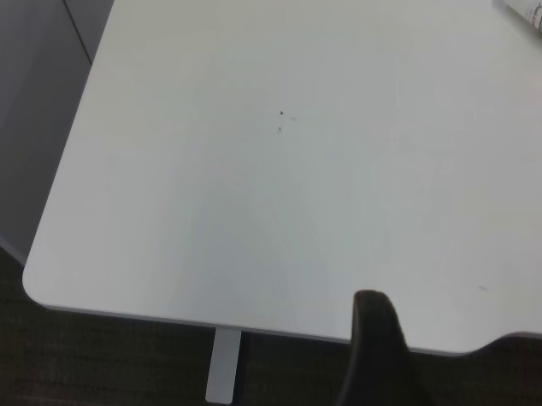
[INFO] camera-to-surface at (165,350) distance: 138.2 centimeters
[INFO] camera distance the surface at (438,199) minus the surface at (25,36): -38.3 centimeters
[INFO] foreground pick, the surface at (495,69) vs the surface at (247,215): The surface at (247,215)
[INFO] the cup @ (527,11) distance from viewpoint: 62.5 centimeters
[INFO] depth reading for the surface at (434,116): 56.7 centimeters
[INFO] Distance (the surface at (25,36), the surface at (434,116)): 70.8 centimeters
